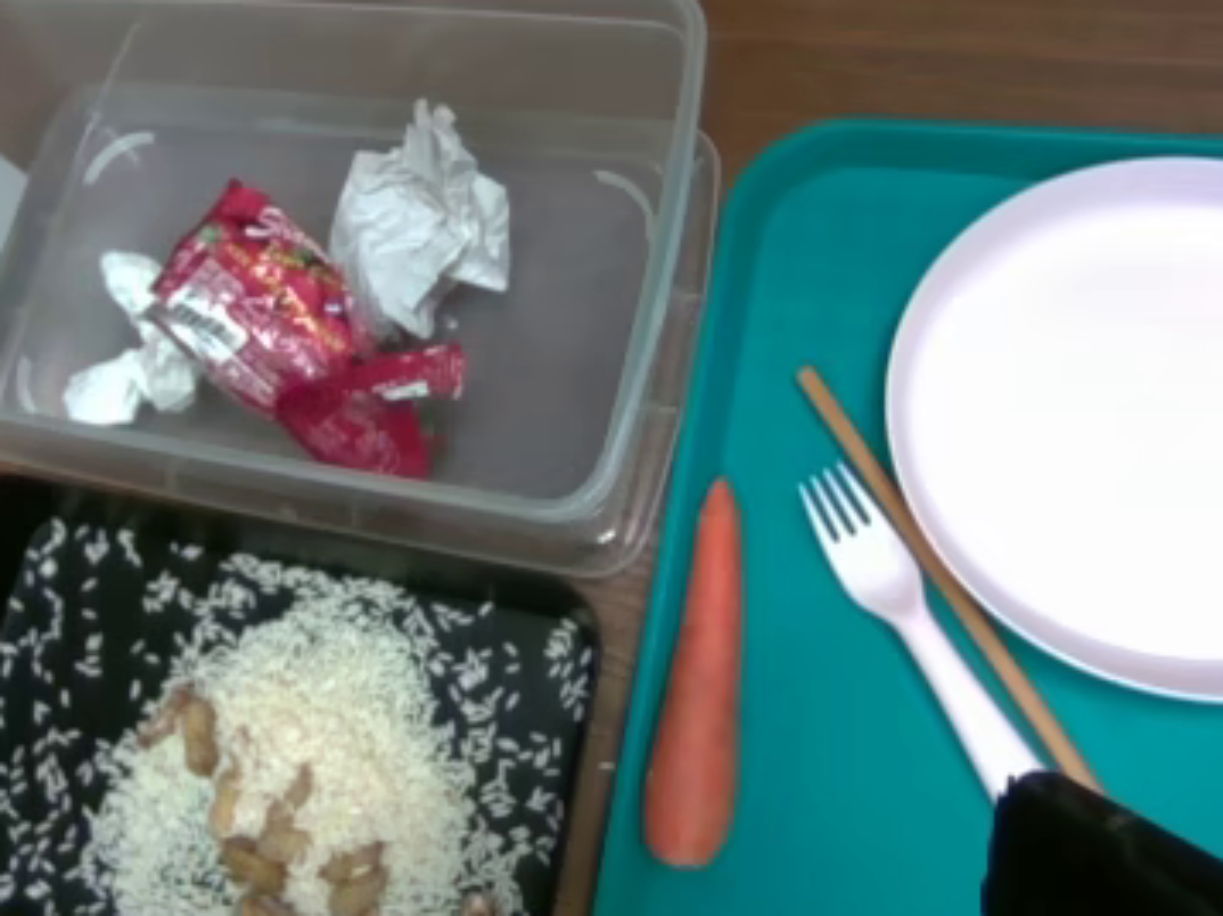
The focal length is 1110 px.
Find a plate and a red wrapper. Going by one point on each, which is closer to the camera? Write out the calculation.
Plate: at (1217, 425), depth ≈ 37.1 cm
Red wrapper: at (251, 305), depth ≈ 42.4 cm
Compare the depths: 37.1 < 42.4
Closer: plate
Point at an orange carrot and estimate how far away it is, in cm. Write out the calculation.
Position in the image: (702, 709)
Edges: (688, 866), (704, 504)
Apparent size = sqrt((704 - 688)^2 + (866 - 504)^2) = 362 px
Actual size ≈ 12.1 cm
Distance = focal length * actual size / apparent size = 1110 * 12.1 / 362 = 37.1 cm
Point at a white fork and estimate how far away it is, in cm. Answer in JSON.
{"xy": [866, 555], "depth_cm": 38.3}
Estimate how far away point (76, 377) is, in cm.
47.3
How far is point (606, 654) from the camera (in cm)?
40.3
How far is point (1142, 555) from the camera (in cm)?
36.5
